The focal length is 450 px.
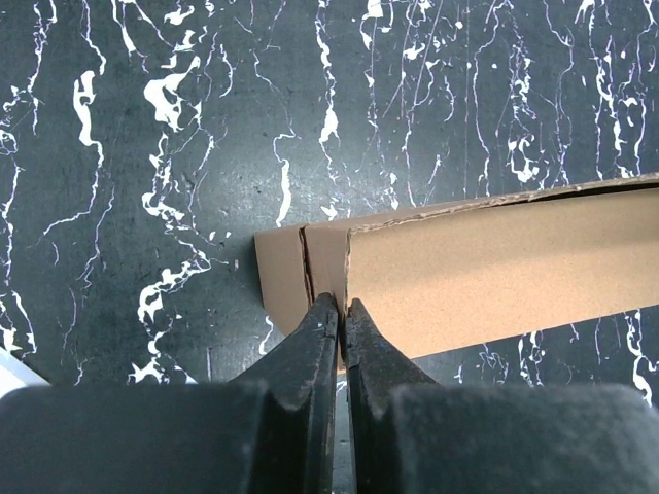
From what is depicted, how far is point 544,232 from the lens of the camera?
7.82 inches

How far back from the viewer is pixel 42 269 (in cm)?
31.3

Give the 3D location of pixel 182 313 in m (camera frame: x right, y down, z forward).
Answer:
(-0.109, 0.050, 0.336)

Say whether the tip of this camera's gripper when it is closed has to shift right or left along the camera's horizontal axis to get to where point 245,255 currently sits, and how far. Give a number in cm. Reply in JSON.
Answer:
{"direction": "left", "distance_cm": 6.8}

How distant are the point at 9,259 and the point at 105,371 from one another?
0.326 feet

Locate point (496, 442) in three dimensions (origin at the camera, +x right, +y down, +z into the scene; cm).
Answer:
(1.2, 1.4, 3.1)

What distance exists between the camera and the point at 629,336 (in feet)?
1.45

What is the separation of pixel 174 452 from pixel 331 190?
33.8 centimetres

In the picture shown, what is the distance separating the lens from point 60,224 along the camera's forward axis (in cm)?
31.6

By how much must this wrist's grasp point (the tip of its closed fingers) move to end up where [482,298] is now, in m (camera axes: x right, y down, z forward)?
(0.064, 0.004, 0.046)

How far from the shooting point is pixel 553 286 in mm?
202

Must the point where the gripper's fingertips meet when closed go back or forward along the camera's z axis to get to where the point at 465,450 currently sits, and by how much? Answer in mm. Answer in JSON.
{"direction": "back", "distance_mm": 119}

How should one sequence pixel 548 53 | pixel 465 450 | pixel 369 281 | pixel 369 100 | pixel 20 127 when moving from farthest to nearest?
pixel 548 53
pixel 369 100
pixel 20 127
pixel 369 281
pixel 465 450

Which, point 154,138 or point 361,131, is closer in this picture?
point 154,138

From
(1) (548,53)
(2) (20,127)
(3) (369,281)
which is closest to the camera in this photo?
(3) (369,281)

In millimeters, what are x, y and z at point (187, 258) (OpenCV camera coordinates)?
(-105, 9, 337)

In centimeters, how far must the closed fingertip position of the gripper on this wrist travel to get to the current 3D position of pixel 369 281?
3.4

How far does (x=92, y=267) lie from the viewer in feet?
1.05

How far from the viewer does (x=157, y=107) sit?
1.085 feet

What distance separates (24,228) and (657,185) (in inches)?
15.16

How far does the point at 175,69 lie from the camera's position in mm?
334

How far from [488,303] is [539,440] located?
17.5cm

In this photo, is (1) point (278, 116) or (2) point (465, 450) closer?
(2) point (465, 450)

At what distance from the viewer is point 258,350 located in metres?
0.35

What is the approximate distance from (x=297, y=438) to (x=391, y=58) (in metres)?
0.38

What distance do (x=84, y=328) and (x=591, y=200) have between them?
0.33 meters

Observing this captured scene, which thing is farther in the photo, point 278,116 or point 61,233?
point 278,116
